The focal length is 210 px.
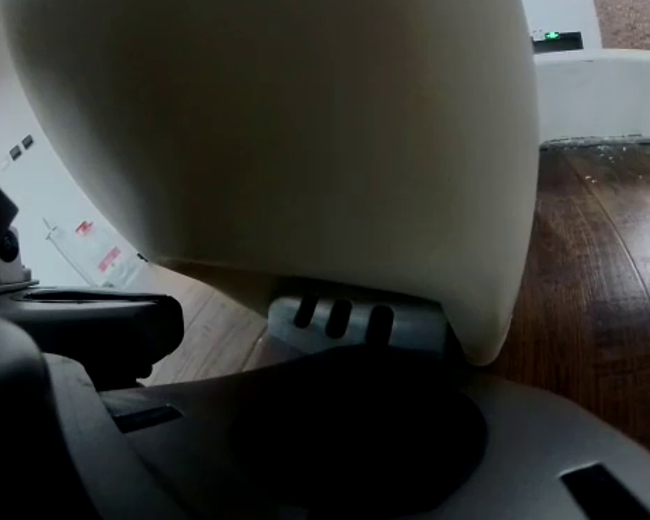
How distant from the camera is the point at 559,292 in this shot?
0.09 m

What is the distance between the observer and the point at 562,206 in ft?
0.39

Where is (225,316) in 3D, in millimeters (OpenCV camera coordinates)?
(-145, 81, 303)

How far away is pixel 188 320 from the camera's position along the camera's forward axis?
0.36 m

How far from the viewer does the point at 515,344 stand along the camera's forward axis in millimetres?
93

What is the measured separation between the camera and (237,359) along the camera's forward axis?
8.74 inches

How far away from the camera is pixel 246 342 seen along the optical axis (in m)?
0.23

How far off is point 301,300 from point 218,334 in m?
0.20

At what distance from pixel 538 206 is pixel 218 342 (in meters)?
0.40

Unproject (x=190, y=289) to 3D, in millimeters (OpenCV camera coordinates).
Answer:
(-314, 72, 474)

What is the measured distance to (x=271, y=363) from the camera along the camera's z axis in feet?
0.63

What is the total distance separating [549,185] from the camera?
14.1cm

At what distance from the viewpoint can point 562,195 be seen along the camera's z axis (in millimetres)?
124

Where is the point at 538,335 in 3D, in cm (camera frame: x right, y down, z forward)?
(12.4, 5.1, 8.6)
